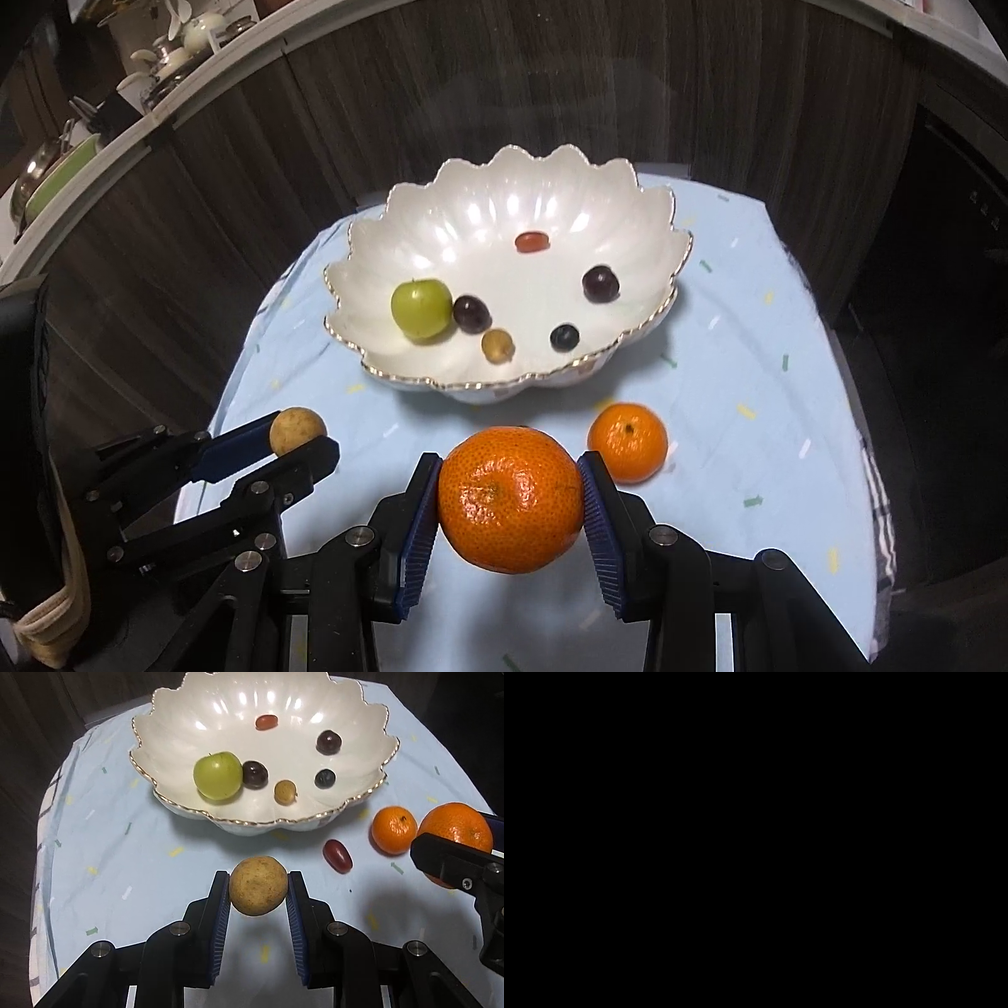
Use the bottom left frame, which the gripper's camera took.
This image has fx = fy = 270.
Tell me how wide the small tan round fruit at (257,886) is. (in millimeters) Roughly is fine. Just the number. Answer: 26
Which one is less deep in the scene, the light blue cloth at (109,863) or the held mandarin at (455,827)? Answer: held mandarin
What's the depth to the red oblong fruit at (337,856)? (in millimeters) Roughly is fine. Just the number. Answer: 224
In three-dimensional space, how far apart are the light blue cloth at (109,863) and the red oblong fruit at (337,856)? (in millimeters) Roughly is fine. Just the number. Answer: 217
